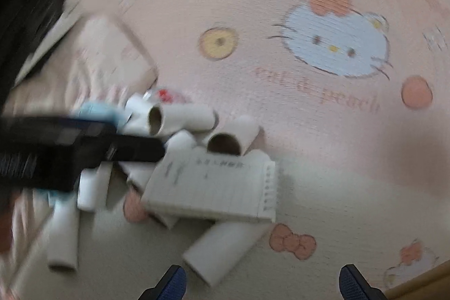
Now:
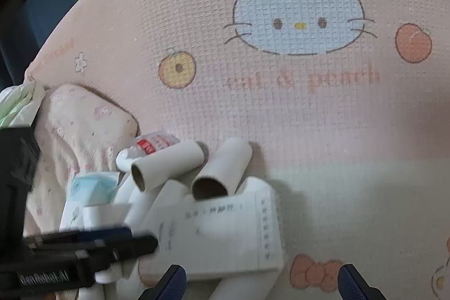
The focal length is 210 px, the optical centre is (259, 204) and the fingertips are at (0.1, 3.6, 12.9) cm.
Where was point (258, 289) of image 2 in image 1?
[244, 241]
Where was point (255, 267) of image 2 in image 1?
[254, 214]
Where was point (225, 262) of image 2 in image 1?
[227, 205]
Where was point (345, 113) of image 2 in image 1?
[341, 128]
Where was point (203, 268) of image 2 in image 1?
[206, 206]
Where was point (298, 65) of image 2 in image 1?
[319, 78]
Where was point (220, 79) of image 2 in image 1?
[251, 65]
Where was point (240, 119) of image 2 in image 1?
[254, 103]
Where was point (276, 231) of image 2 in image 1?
[275, 192]
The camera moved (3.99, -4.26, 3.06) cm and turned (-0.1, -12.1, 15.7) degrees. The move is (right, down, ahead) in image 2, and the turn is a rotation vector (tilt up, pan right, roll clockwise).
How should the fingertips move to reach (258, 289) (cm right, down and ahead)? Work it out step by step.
Match in image 1: (244, 241)
Lens distortion: too large to triangulate
Depth ≈ 17.3 cm
Right of the camera ≈ -0.1 cm
Down from the camera ≈ 7.4 cm
Offset = (right, down, depth) - fingertips = (-0.1, 7.4, 17.3) - (0.1, 3.6, 12.9) = (-0.2, 3.8, 4.4) cm
Between the fingers? no
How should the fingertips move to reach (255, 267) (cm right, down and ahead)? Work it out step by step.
Match in image 1: (254, 214)
Lens distortion: small
With the camera's turn undone = (254, 214) rotated by (0.1, 12.1, -15.7) degrees = (301, 209)
Parallax in y = 209 - 267 = -58 px
Pixels from centre = 209 - 204 = 5 px
Depth = (focal length · move down - pixels from centre · move ahead) / parallax = (210 · (-4.26) - 5 · 3.06) / (-58) = (-894.6 - 15.3) / (-58) = -909.9 / (-58) = 15.7 cm
Right of the camera = (x - centre x) · depth / focal length = (255 - 259) · 15.7 / 210 = -0.3 cm
Down from the camera = (y - centre y) · depth / focal length = (267 - 204) · 15.7 / 210 = 4.7 cm
Offset = (right, down, depth) - fingertips = (-0.3, 4.7, 15.7) - (0.1, 3.6, 12.9) = (-0.4, 1.1, 2.8) cm
Between the fingers? no
